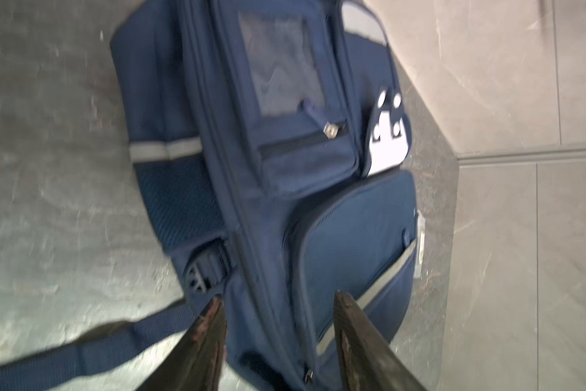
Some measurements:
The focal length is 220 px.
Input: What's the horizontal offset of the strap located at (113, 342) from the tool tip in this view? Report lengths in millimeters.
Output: 132 to the left
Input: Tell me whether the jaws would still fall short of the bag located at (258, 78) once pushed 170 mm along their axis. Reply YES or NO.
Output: NO
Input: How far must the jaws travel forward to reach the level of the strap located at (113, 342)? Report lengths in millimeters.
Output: 46
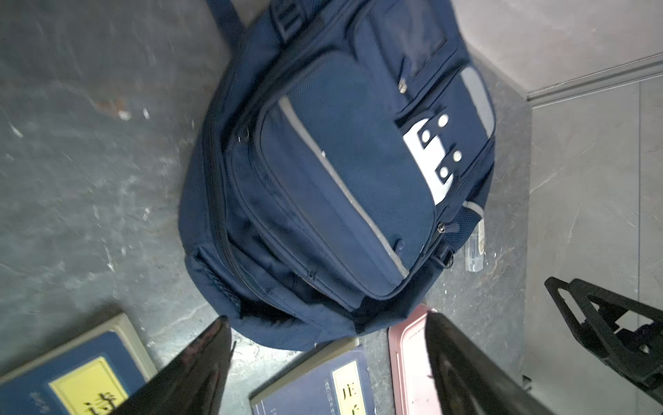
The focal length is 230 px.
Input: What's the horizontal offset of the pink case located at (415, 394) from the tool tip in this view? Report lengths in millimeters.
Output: 125 to the right
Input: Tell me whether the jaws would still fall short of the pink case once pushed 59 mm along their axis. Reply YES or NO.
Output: YES
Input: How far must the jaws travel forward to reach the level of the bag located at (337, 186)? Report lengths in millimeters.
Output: 146
